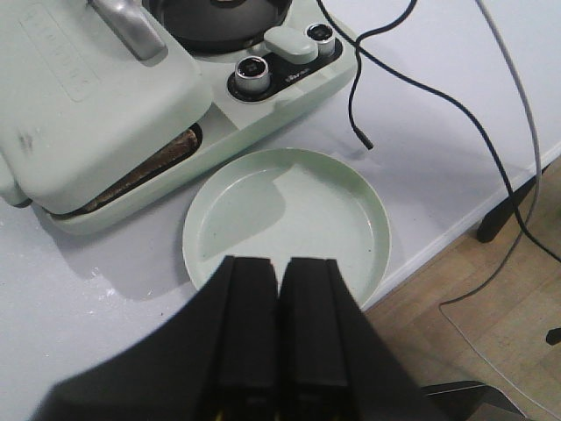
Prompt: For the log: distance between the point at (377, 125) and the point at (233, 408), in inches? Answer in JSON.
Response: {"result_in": 16.9}

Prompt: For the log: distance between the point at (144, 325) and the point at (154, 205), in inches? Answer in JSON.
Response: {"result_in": 4.5}

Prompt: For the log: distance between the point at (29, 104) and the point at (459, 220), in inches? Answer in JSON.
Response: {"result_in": 15.2}

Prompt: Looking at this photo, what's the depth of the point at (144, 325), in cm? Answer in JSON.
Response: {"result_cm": 36.0}

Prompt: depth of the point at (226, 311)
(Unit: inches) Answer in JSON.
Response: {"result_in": 3.4}

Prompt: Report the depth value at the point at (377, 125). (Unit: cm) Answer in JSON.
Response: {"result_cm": 47.2}

